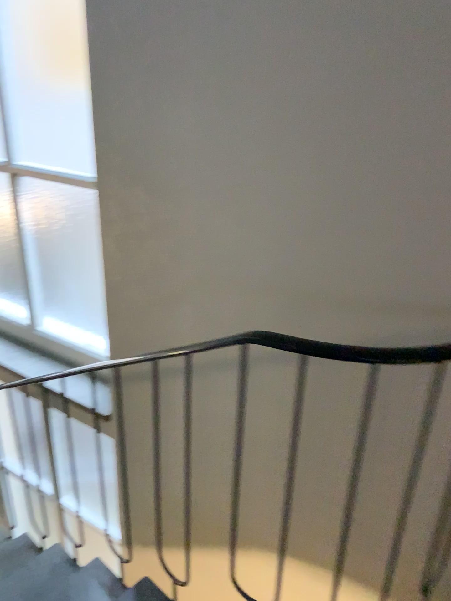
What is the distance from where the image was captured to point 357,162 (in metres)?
1.24

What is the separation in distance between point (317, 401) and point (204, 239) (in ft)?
2.02

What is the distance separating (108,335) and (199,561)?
1036 millimetres

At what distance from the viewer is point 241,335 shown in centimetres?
132

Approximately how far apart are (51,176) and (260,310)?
1296 mm

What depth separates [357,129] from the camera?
1217 mm

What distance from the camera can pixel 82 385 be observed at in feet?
8.14

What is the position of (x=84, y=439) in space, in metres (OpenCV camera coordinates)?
(-0.83, 0.86, 2.96)

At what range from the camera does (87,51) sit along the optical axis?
1.63 meters

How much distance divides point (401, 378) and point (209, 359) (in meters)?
0.66

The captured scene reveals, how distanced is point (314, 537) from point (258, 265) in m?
0.99

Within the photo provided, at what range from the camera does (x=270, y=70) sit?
1290 mm

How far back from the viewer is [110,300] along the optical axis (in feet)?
6.36

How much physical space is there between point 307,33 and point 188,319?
955 mm

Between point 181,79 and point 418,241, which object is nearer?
point 418,241

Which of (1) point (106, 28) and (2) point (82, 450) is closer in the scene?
(1) point (106, 28)

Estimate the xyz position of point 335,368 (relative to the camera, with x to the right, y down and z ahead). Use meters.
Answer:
(0.33, 0.22, 1.47)

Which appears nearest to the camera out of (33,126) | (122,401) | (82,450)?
(122,401)

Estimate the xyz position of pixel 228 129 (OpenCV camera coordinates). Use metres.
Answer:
(0.01, -0.47, 1.42)

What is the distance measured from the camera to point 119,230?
180 cm

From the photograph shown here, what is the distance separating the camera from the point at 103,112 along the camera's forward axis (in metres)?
1.67

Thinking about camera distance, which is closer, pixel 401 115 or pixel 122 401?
pixel 401 115

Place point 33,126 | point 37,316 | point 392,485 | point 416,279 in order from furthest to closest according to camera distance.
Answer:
1. point 37,316
2. point 33,126
3. point 392,485
4. point 416,279
